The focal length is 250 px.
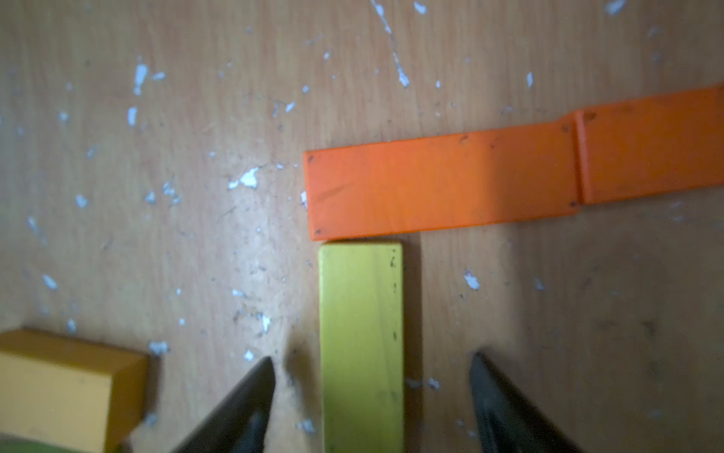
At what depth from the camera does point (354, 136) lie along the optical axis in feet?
0.314

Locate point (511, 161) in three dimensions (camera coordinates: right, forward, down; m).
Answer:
(0.046, 0.081, -0.019)

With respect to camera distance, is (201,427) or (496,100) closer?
(201,427)

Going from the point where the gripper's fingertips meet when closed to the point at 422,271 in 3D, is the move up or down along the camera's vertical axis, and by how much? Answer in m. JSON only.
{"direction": "up", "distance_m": 0.034}

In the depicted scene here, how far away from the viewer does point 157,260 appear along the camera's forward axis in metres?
0.102

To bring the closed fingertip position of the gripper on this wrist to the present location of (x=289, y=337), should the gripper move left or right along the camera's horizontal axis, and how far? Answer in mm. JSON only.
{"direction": "left", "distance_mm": 31}

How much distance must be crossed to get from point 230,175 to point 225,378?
0.076m

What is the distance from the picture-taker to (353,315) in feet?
0.284

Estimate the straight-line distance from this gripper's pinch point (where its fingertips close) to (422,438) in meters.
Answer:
0.034

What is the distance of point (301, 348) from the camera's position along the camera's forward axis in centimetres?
10.0

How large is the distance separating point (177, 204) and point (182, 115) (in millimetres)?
33

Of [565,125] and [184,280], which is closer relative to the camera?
[565,125]

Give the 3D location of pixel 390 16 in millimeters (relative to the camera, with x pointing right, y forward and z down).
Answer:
(9, 93, -71)

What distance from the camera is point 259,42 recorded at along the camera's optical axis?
0.096m

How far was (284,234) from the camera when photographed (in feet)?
0.324

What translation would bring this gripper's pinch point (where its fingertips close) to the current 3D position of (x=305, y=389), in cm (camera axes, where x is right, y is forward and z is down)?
(-2.4, 0.5, 1.0)

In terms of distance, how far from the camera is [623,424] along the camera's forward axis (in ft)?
0.307

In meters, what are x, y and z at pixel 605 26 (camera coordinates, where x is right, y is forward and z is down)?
(0.084, 0.089, -0.065)

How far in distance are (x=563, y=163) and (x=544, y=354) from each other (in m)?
0.065

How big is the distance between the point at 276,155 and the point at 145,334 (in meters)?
0.087

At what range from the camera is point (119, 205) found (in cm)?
10.2

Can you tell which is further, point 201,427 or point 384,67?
point 384,67

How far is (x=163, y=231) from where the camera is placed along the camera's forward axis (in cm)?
10.2

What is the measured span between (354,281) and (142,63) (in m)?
0.115

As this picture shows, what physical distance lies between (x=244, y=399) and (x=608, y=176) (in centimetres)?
12.7
